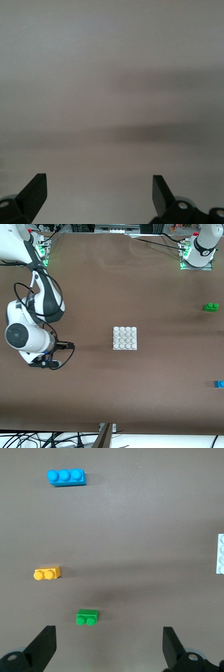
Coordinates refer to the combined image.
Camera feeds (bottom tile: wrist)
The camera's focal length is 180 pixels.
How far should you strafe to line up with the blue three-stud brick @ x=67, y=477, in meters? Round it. left by 0.14 m
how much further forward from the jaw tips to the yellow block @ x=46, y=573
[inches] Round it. 14 in
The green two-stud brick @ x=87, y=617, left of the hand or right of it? left
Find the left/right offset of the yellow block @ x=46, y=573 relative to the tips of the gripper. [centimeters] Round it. left by 21 cm
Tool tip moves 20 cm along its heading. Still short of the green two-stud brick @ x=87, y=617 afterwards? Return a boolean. true
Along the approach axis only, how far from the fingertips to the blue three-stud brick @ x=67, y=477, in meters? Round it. 0.34 m
